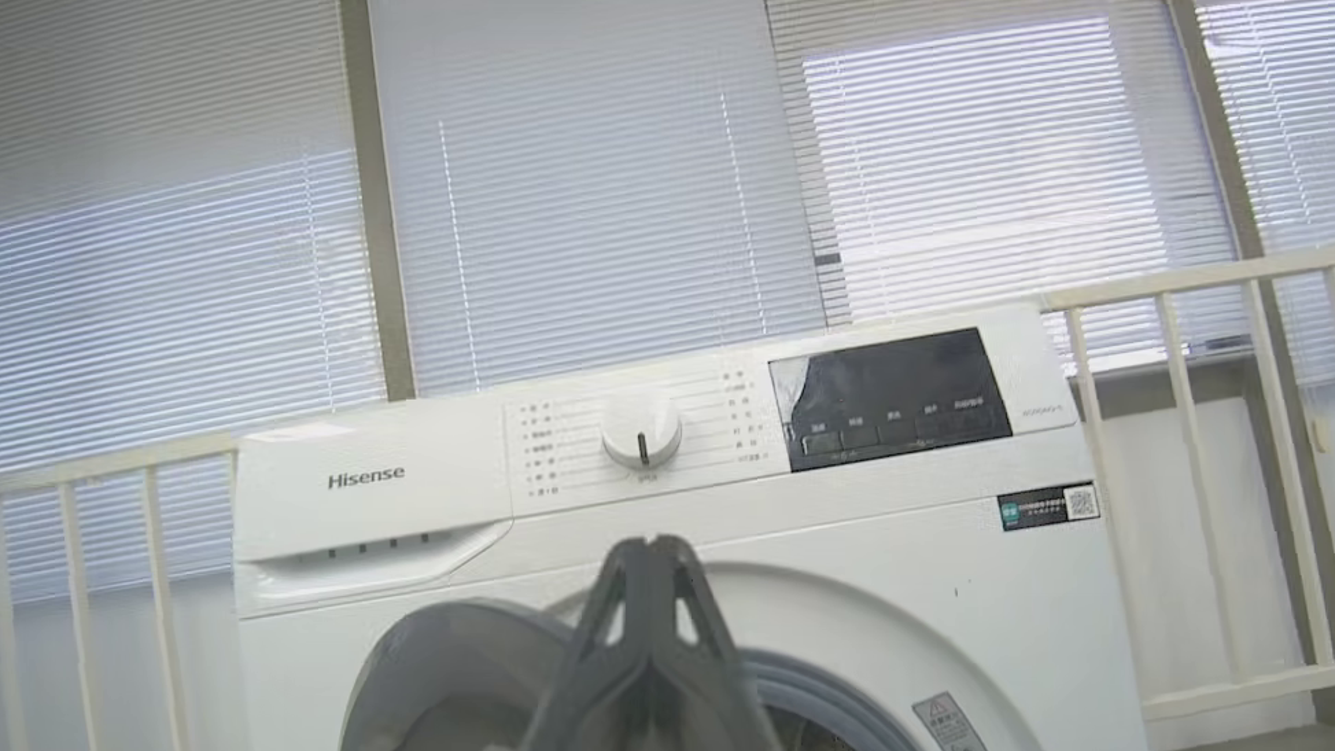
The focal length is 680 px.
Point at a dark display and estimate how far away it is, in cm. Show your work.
Pixel: (888, 397)
Opposite edges: (785, 416), (996, 380)
Size in pixels = sqrt((996 - 785)^2 + (416 - 380)^2) = 214 px
Actual size ≈ 14.3 cm
Depth = focal length * actual size / size in pixels = 680 * 14.3 / 214 = 45.4 cm
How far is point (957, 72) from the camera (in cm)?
143.2
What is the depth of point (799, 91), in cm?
143.2
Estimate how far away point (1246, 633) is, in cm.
124.9
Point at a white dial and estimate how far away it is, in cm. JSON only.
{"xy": [641, 435], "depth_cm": 44.0}
